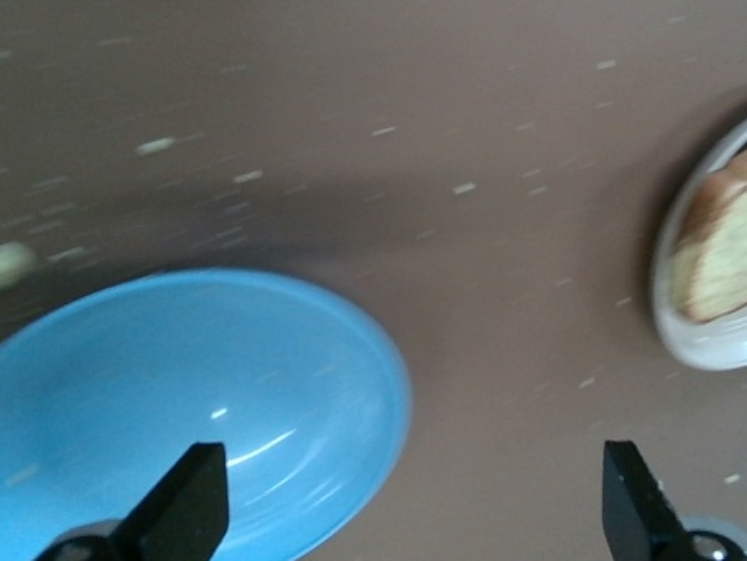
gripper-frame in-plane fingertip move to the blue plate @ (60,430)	16.8 cm left / 4.5 cm down
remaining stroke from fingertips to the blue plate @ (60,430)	11.4 cm
